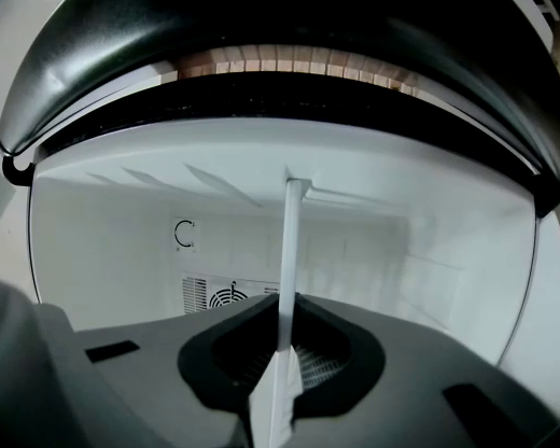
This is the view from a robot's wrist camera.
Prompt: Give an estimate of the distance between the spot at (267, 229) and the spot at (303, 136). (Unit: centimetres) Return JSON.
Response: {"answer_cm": 20.2}

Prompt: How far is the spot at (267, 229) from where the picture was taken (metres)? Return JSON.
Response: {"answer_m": 0.244}

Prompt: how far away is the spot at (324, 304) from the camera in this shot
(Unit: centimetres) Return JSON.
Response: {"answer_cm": 8.8}

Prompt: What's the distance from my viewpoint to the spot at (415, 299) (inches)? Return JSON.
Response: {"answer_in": 6.2}

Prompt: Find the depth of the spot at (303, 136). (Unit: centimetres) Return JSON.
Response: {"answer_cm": 4.8}

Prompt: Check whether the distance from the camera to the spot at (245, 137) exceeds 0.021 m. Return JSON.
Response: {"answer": true}

